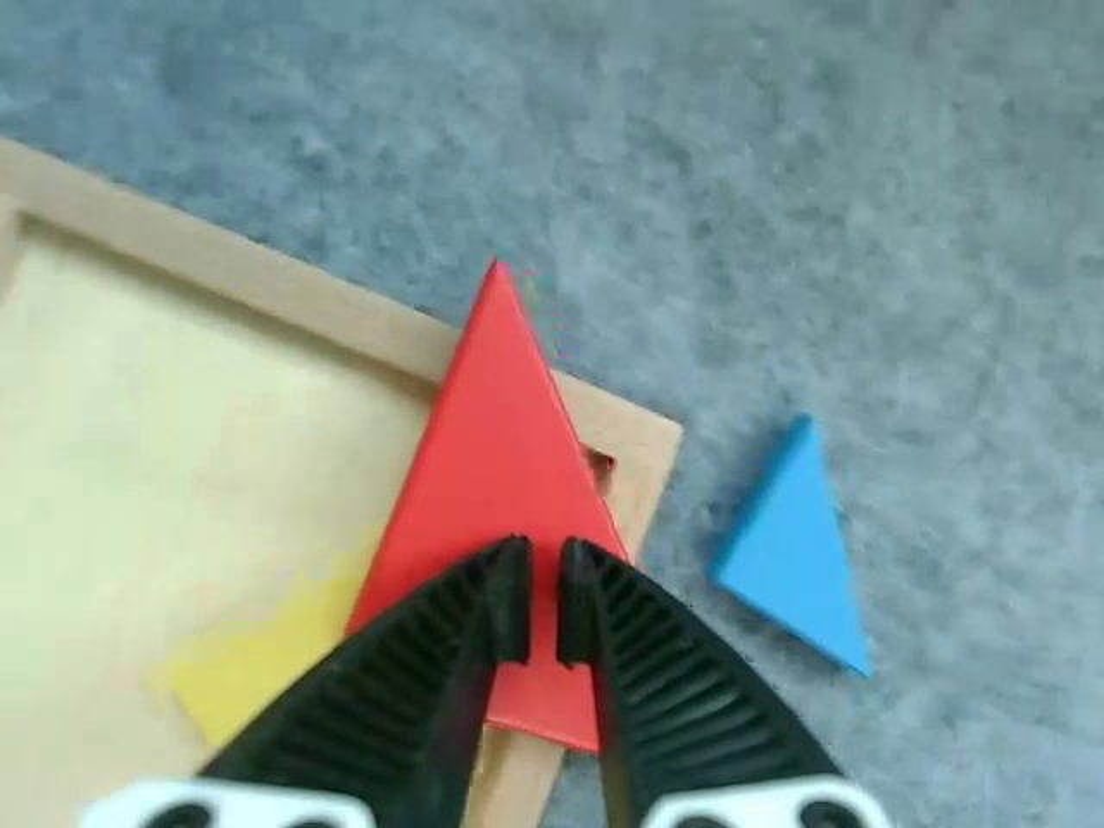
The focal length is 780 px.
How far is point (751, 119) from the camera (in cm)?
15.0
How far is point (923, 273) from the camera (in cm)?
15.4
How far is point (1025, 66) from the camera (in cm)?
15.6
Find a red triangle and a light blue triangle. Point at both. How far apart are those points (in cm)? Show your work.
Red triangle: pixel (490, 468), depth ≈ 13.3 cm
Light blue triangle: pixel (794, 544), depth ≈ 14.3 cm
Offset in the image plane ≈ 5.7 cm
Depth offset = 14.3 - 13.3 = 1.0 cm
Total distance = √(offset in the image plane² + depth offset²) = √(5.7² + 1.0²) = 5.8 cm
